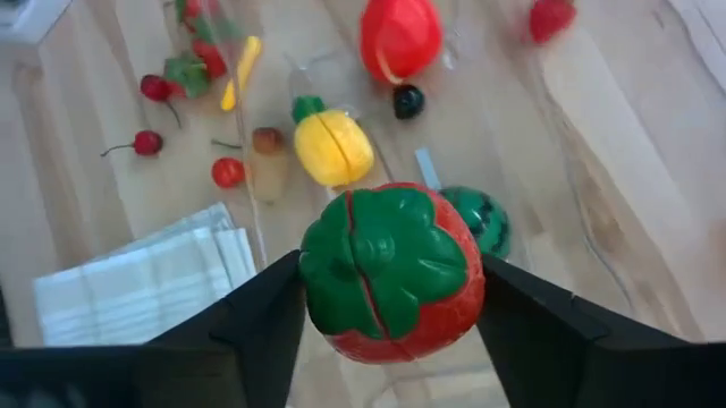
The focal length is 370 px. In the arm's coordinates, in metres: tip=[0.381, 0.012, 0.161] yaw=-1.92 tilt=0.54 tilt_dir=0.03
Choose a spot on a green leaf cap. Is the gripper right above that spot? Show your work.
Green leaf cap: at (391, 272)
Where the gripper would land: (396, 265)
Offset right in the image ~ 0.003 m
Offset up in the image ~ -0.001 m
Image right, in the arm's axes = (cos(yaw), sin(yaw)) = (cos(-1.92), sin(-1.92)) = (-0.342, -0.940)
Image up, in the arm's axes = (-sin(yaw), cos(yaw)) = (0.940, -0.342)
Move = offset right * image right + offset up * image up = 0.003 * (-0.342, -0.940) + (-0.001) * (0.940, -0.342) = (-0.002, -0.002) m
New position = tip + move = (0.381, 0.012) + (-0.002, -0.002) = (0.379, 0.010) m
Length of the move = sqrt((-0.002)**2 + (-0.002)**2) = 0.003 m
Lined up (within 0.02 m)? 0.003 < 0.02, so yes
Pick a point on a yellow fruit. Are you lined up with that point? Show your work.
Yellow fruit: at (332, 147)
Where the gripper would land: (396, 265)
Offset right in the image ~ -0.055 m
Offset up in the image ~ 0.073 m
Image right, in the arm's axes = (cos(yaw), sin(yaw)) = (cos(-1.92), sin(-1.92)) = (-0.342, -0.940)
Image up, in the arm's axes = (-sin(yaw), cos(yaw)) = (0.940, -0.342)
Move = offset right * image right + offset up * image up = -0.055 * (-0.342, -0.940) + 0.073 * (0.940, -0.342) = (0.087, 0.027) m
New position = tip + move = (0.381, 0.012) + (0.087, 0.027) = (0.468, 0.039) m
Length of the move = sqrt(0.087**2 + 0.027**2) = 0.091 m
Lined up (within 0.02 m)? 0.091 >= 0.02, so no
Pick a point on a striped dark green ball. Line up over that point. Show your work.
Striped dark green ball: at (486, 222)
Where the gripper would land: (396, 265)
Offset right in the image ~ 0.039 m
Offset up in the image ~ 0.023 m
Image right, in the arm's axes = (cos(yaw), sin(yaw)) = (cos(-1.92), sin(-1.92)) = (-0.342, -0.940)
Image up, in the arm's axes = (-sin(yaw), cos(yaw)) = (0.940, -0.342)
Move = offset right * image right + offset up * image up = 0.039 * (-0.342, -0.940) + 0.023 * (0.940, -0.342) = (0.008, -0.045) m
New position = tip + move = (0.381, 0.012) + (0.008, -0.045) = (0.389, -0.033) m
Length of the move = sqrt(0.008**2 + (-0.045)**2) = 0.046 m
Lined up before the move (within 0.02 m)? 0.046 >= 0.02, so no
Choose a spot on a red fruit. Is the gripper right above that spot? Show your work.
Red fruit: at (399, 36)
Where the gripper would land: (396, 265)
Offset right in the image ~ -0.010 m
Offset up in the image ~ 0.143 m
Image right, in the arm's axes = (cos(yaw), sin(yaw)) = (cos(-1.92), sin(-1.92)) = (-0.342, -0.940)
Image up, in the arm's axes = (-sin(yaw), cos(yaw)) = (0.940, -0.342)
Move = offset right * image right + offset up * image up = -0.010 * (-0.342, -0.940) + 0.143 * (0.940, -0.342) = (0.138, -0.040) m
New position = tip + move = (0.381, 0.012) + (0.138, -0.040) = (0.519, -0.028) m
Length of the move = sqrt(0.138**2 + (-0.040)**2) = 0.144 m
Lined up (within 0.02 m)? 0.144 >= 0.02, so no
